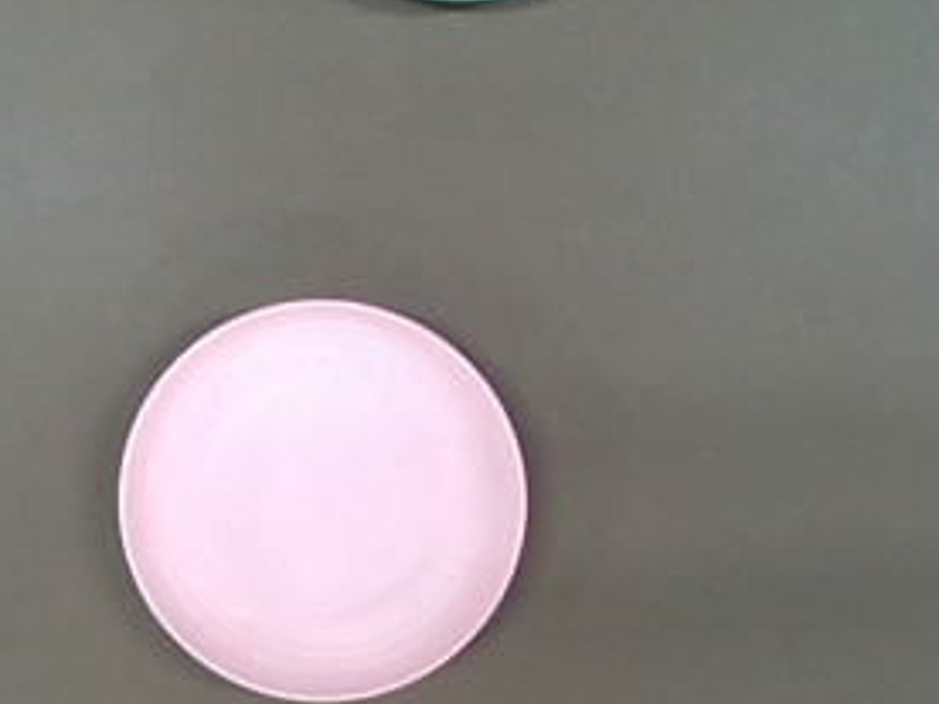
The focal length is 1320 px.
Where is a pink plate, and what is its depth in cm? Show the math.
Pixel: (321, 494)
Edges: (120, 501), (529, 501)
Size in pixels = 529 - 120 = 409 px
Real size ≈ 20.0 cm
Distance from the camera = focal length * real size / size in pixels = 1320 * 20.0 / 409 = 64.5 cm
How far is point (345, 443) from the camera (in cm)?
66.0
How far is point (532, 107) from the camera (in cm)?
63.9
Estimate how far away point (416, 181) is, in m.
0.644
